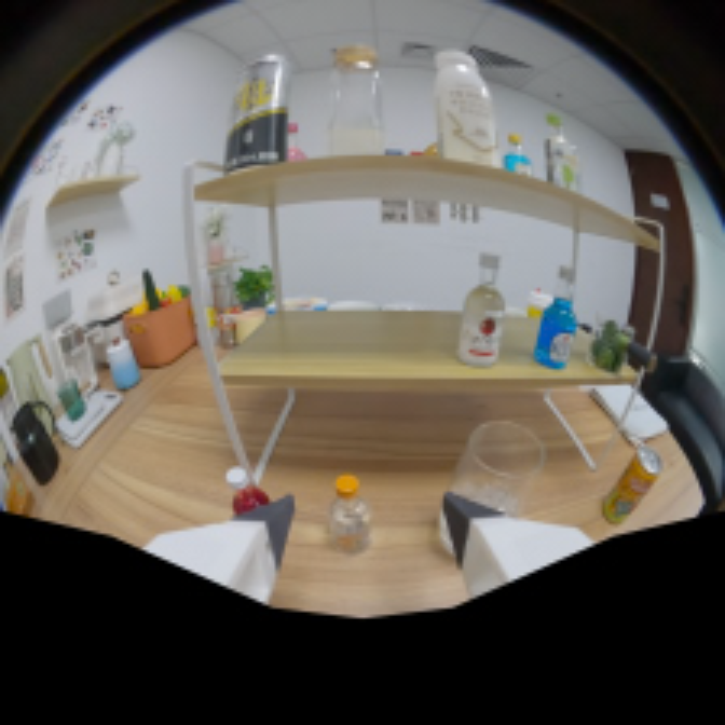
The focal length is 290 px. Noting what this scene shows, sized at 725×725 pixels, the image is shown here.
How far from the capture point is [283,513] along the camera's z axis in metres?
0.108

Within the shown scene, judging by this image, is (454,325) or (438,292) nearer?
(454,325)

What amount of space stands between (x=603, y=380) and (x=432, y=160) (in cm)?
26.8

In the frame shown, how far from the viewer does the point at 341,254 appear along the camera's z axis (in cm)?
189.7

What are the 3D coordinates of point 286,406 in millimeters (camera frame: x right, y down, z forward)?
(-126, 69, 454)

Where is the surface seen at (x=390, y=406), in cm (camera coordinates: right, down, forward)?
(4.5, 6.9, 46.1)

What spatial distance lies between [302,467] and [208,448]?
152mm

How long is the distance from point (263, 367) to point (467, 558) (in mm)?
219

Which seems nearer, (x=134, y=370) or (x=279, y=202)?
(x=279, y=202)

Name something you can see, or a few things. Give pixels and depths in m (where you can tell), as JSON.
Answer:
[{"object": "orange cap", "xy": [347, 483], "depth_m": 0.205}, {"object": "orange pot", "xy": [160, 331], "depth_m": 0.559}, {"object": "top shelf", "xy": [406, 176], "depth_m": 0.178}, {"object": "wooden table", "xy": [390, 428], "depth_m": 0.411}, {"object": "yellow can", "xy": [629, 483]}, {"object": "red label", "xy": [480, 322], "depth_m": 0.219}]

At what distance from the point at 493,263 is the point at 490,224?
77.04 inches

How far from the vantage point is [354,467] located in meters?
0.343

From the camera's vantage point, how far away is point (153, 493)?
0.267 metres

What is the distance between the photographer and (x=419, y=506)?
0.284 meters

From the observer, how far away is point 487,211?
168.0 centimetres

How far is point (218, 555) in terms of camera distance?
63mm

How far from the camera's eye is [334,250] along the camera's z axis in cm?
188.9
